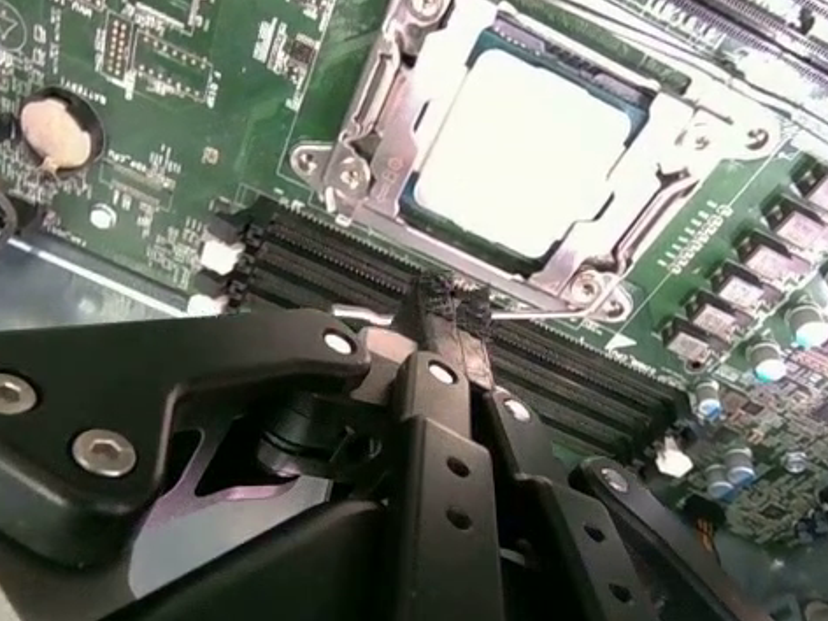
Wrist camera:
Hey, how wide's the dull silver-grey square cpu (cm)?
4.3
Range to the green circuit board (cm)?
17.5
